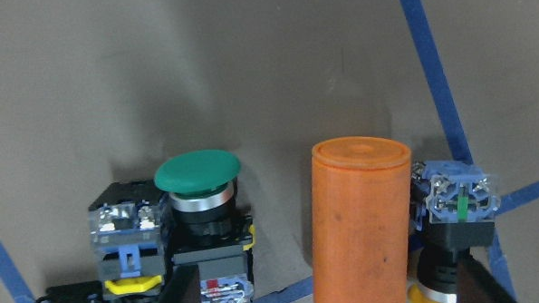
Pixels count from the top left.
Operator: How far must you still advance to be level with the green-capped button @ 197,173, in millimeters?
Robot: 34 mm ahead.
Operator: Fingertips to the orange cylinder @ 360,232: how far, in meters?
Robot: roughly 0.04 m
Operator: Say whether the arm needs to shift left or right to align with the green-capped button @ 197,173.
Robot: For the green-capped button @ 197,173, it's left.
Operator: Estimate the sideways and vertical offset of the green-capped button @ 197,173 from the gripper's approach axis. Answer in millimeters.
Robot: It's 56 mm left and 30 mm up in the gripper's frame.
